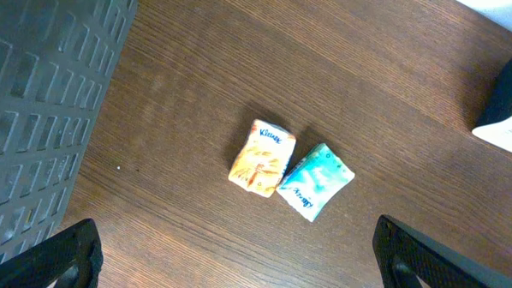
- Compute the distance from the fingertips to the basket at pixel (33, 108).
(1) 16.3 cm
(2) 10.7 cm
- (1)
- I need to line up with the orange tissue pack at pixel (261, 159). How far sideways?
(1) left by 2.5 cm
(2) right by 2.5 cm
- (2)
- Would the teal tissue pack at pixel (315, 183) remain out ahead of the end effector after it moves 26 cm forward?
(1) No
(2) Yes
- (1)
- gripper has to go right for the teal tissue pack at pixel (315, 183)?
(1) Yes
(2) No
- (1)
- Would the hand remain short of the orange tissue pack at pixel (261, 159) following a 38 cm forward move along its axis?
(1) Yes
(2) No
- (2)
